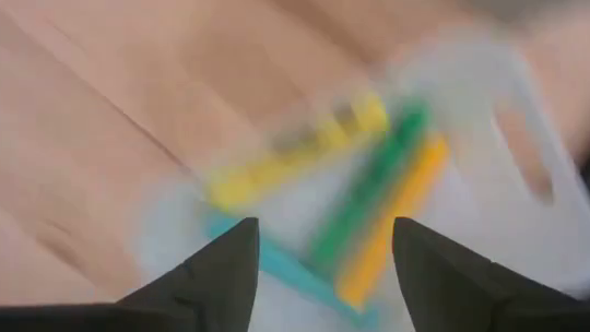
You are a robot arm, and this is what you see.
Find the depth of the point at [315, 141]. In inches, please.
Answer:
9.4
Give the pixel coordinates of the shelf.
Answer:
Shelf not found.
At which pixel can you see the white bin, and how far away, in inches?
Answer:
[539, 208], 10.1 inches
